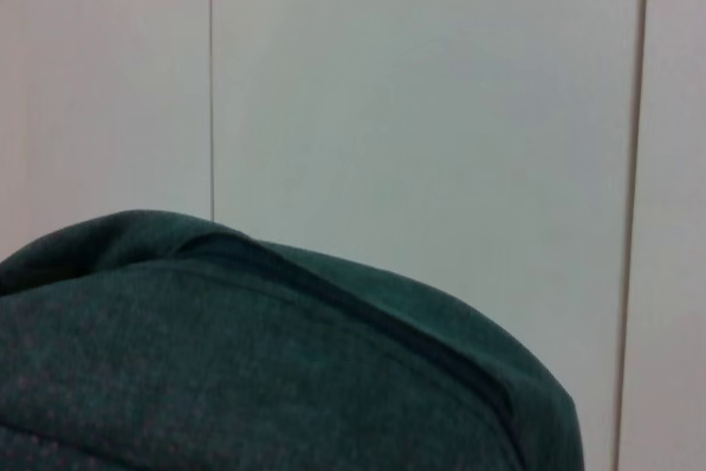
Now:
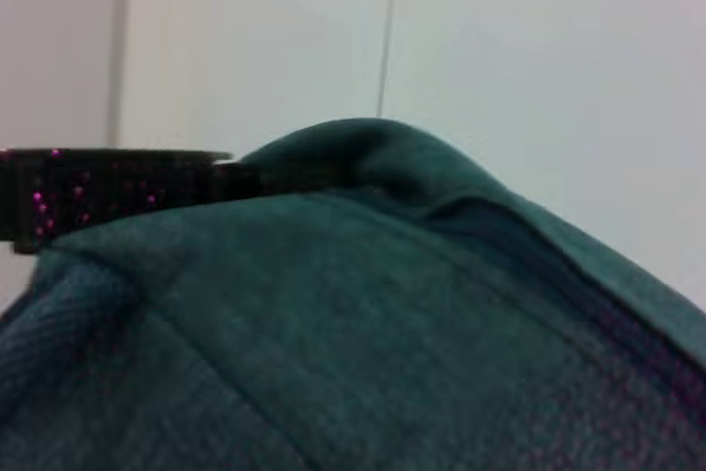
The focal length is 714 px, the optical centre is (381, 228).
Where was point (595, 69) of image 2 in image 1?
[391, 123]
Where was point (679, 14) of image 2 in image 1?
[450, 70]
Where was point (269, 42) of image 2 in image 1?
[99, 123]
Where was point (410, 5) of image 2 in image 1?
[227, 78]
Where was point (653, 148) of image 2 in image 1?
[447, 189]
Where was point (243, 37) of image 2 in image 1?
[73, 121]
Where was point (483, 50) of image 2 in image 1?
[296, 114]
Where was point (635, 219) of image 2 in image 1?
[442, 254]
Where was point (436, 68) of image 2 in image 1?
[258, 134]
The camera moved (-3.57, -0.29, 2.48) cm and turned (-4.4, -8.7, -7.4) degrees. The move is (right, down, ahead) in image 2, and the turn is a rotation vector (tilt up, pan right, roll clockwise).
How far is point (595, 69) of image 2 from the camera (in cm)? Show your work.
Match in image 1: (391, 123)
Lens distortion: small
Without the rotation = (391, 123) rotated by (4.4, 8.7, 7.4) degrees = (519, 74)
Disparity in x = 519 - 595 = -76 px
Pixels from centre = 519 - 381 = 138 px
Depth = (focal length * move right - pixels from centre * move ahead) / disparity = (714 * (-3.57) - 138 * 2.48) / (-76) = (-2548.98 - 342.24) / (-76) = -2891.22 / (-76) = 38.0 cm
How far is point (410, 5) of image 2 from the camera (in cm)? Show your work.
Match in image 1: (227, 78)
Lens distortion: small
Without the rotation = (227, 78) rotated by (4.4, 8.7, 7.4) degrees = (360, 11)
Disparity in x = 360 - 410 = -50 px
Pixels from centre = 360 - 381 = -21 px
Depth = (focal length * move right - pixels from centre * move ahead) / disparity = (714 * (-3.57) - (-21) * 2.48) / (-50) = (-2548.98 - (-52.08)) / (-50) = -2496.9 / (-50) = 49.9 cm
